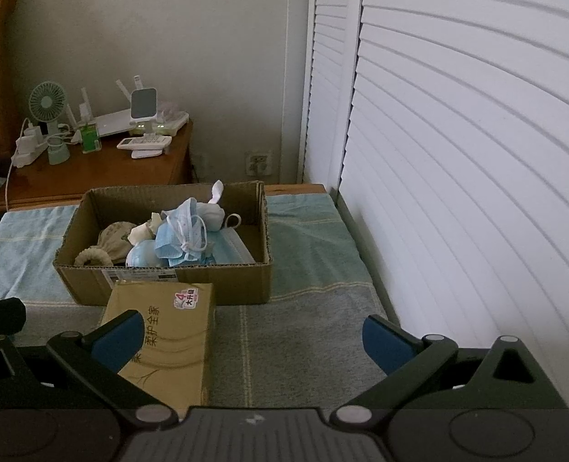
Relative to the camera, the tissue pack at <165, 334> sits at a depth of 9.8 in.
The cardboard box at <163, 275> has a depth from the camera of 11.9 in.
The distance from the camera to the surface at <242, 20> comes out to 31.5 in.
